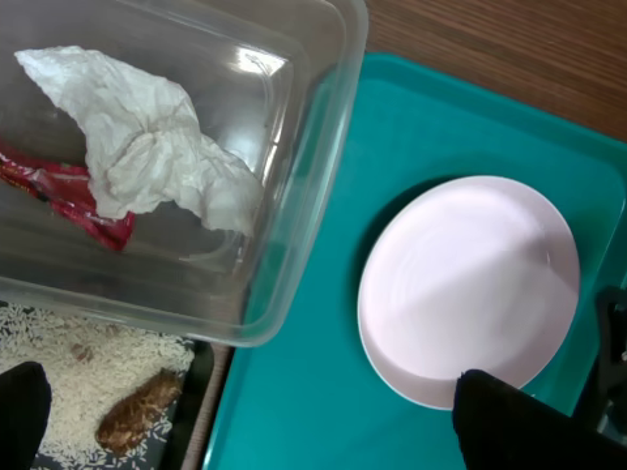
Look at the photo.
In the plane at right angles to the fingers, the tool must move to align with the large teal serving tray at (311, 415) by 5 centimeters right and 21 centimeters down.
Seen from the wrist camera, the brown chunk at (135, 413) sits off the gripper axis vertically, at 18 centimeters down.
To line the gripper up with the red wrapper at (56, 182), it needs to move 12 centimeters left.
The remaining forward travel before the fingers are even with the large teal serving tray at (311, 415) is 18 centimeters.
The lateral offset of the brown chunk at (135, 413) from the gripper fingertips is 8 centimeters left.
Along the tool axis, the red wrapper at (56, 182) sits beyond the tool tip by 17 centimeters.
